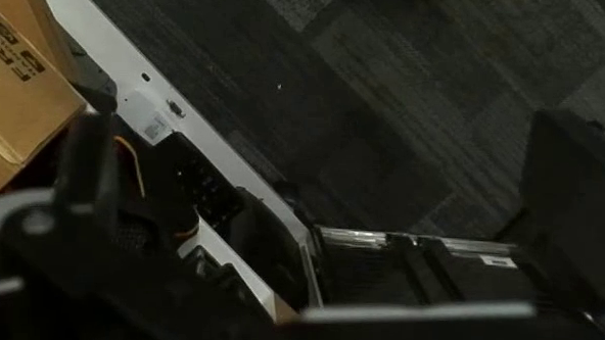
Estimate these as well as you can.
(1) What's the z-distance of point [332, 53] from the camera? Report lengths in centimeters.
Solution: 169.0 centimeters.
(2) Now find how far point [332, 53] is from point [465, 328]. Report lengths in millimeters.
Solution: 1617 millimeters.
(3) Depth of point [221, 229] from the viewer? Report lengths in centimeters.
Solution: 121.2 centimeters.
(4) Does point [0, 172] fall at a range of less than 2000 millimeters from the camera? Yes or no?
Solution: Yes.
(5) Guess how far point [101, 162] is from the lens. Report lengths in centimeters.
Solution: 13.1 centimeters.
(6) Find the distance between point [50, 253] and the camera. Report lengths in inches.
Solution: 4.1 inches.
